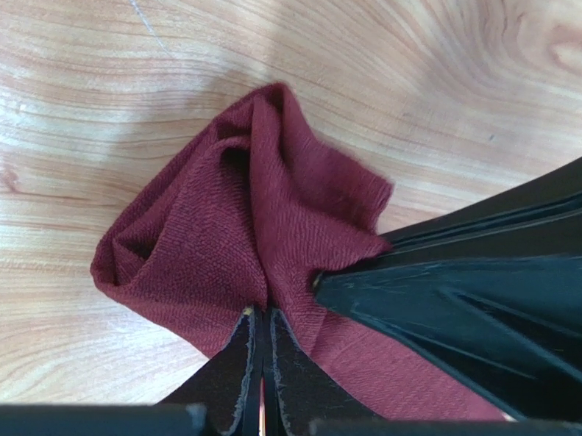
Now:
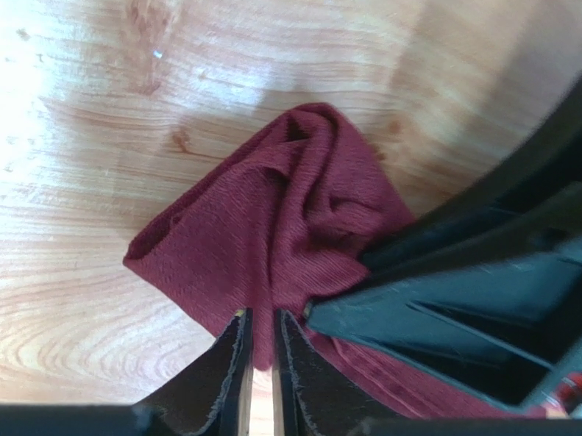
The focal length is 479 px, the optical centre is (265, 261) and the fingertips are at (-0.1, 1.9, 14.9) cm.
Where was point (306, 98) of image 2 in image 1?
[145, 127]
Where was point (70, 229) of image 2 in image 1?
out of view
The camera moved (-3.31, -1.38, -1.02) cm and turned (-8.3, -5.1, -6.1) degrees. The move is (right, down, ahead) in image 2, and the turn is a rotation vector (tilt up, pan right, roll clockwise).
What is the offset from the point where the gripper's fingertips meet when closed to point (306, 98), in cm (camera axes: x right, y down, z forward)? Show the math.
Same point in image 1: (145, 127)
Lens distortion: small
Corrected for the turn = (145, 127) rotated by (8.3, 5.1, 6.1) degrees = (203, 41)
Disparity in x = 203 − 306 = -103 px
Pixels from centre = 203 − 265 = -62 px
Depth = (focal length × move right − pixels from centre × move ahead) / disparity = (479 × (-3.31) − (-62) × (-1.02)) / (-103) = (-1585.49 − 63.24) / (-103) = -1648.73 / (-103) = 16.0 cm
Right of the camera = (x − centre x) × depth / focal length = (306 − 265) × 16.0 / 479 = 1.4 cm
Down from the camera = (y − centre y) × depth / focal length = (98 − 261) × 16.0 / 479 = -5.4 cm
From the fingertips = (right, down, depth) − fingertips = (1.4, -5.4, 16.0) − (-0.1, 1.9, 14.9) = (1.5, -7.3, 1.1) cm
If I closed now, would that point be between the fingertips? no
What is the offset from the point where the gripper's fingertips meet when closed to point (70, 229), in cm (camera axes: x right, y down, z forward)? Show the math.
Same point in image 1: out of view, so can't triangulate
Depth ≈ 15.6 cm
Right of the camera = (x − centre x) × depth / focal length = (70 − 265) × 15.6 / 479 = -6.4 cm
Down from the camera = (y − centre y) × depth / focal length = (229 − 261) × 15.6 / 479 = -1.0 cm
From the fingertips = (right, down, depth) − fingertips = (-6.4, -1.0, 15.6) − (-0.1, 1.9, 14.9) = (-6.3, -2.9, 0.7) cm
If I closed now, would that point be between the fingertips? no
